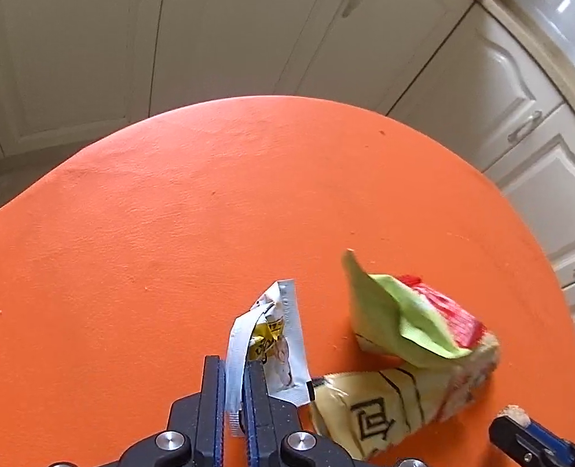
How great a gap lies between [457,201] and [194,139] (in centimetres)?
24.6

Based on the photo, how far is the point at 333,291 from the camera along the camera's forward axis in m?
0.22

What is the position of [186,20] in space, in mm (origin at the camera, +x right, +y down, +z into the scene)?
(-212, -507, 714)

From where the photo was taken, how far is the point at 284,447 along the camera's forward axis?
7.2cm

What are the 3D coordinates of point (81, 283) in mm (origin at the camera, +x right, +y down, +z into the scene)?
(-105, 24, 163)

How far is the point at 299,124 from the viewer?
28.4 cm

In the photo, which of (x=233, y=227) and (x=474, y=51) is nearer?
(x=233, y=227)

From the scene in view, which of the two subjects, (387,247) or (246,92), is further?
(246,92)

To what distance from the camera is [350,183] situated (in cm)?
27.5

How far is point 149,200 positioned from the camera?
204 mm

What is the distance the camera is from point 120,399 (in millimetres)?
142

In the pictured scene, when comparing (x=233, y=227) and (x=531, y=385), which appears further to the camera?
(x=531, y=385)

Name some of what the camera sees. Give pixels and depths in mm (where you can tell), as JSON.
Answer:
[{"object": "green wrapper", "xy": [395, 323], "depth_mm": 147}, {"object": "yellow wrapper", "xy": [380, 415], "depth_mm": 152}, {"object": "white snack wrapper", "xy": [279, 337]}, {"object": "round orange table", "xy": [143, 250], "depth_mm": 188}]

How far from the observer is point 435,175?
32.6 centimetres

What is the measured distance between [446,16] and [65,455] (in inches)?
49.30

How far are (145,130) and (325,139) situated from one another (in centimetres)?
14.1

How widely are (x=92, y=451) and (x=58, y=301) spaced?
77 millimetres

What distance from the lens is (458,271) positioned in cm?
28.4
